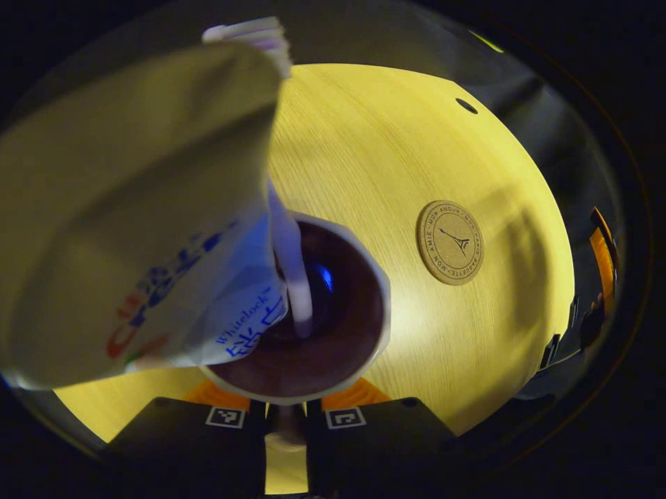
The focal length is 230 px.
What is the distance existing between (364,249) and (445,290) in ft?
0.513

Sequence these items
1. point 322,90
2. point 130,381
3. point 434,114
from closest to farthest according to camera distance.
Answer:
point 130,381 → point 322,90 → point 434,114

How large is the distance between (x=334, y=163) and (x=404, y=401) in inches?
8.16

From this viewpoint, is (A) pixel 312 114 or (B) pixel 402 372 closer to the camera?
(B) pixel 402 372

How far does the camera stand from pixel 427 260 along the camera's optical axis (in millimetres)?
196

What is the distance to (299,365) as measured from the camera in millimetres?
88

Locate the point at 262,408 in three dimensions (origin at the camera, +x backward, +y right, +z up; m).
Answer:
(-0.064, -0.024, -0.072)

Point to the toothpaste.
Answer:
(137, 229)

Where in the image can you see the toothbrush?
[290, 276]

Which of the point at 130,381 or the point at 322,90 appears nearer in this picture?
the point at 130,381

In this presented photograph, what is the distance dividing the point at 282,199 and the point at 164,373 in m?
0.214

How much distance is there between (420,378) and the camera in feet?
0.579

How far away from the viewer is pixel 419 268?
194 millimetres

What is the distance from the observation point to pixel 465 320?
19.7 cm

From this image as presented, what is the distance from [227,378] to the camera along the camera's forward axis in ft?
0.215

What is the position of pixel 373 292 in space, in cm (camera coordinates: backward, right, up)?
(-8.2, 1.6, -1.8)

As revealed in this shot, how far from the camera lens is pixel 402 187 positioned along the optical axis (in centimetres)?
20.6

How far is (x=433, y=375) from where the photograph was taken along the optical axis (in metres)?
0.180

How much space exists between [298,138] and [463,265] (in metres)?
0.221
